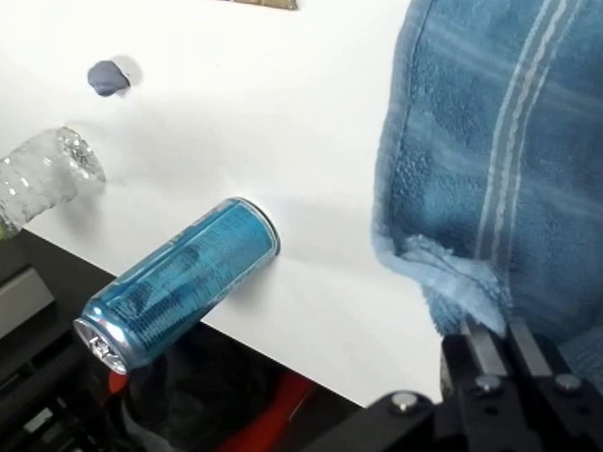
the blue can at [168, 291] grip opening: 62 mm
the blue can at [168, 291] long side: 170 mm
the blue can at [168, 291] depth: 442 mm
